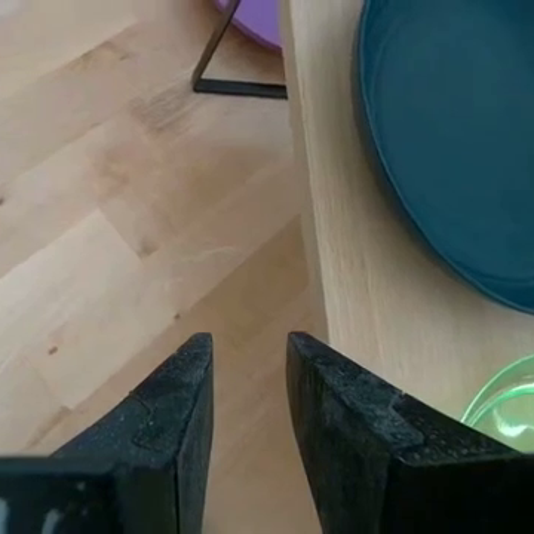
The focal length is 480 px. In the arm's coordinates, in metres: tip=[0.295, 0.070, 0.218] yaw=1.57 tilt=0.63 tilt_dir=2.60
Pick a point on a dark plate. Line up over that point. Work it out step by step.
Dark plate: at (511, 113)
Where the gripper would land: (112, 358)
Error right in the image ≈ 0.173 m
Error up in the image ≈ 0.121 m
Image right, in the arm's axes = (cos(yaw), sin(yaw)) = (cos(1.57), sin(1.57)) = (0.001, 1.000)
Image up, in the arm's axes = (-sin(yaw), cos(yaw)) = (-1.000, 0.001)
Move = error right · image right + error up · image up = 0.173 · (0.001, 1.000) + 0.121 · (-1.000, 0.001) = (-0.121, 0.173) m
Target = tip + move = (0.295, 0.070) + (-0.121, 0.173) = (0.174, 0.243) m
Distance to move = √((-0.121)² + 0.173²) = 0.211 m
Already lined up (within 0.02 m)? 0.211 ≥ 0.02, so no
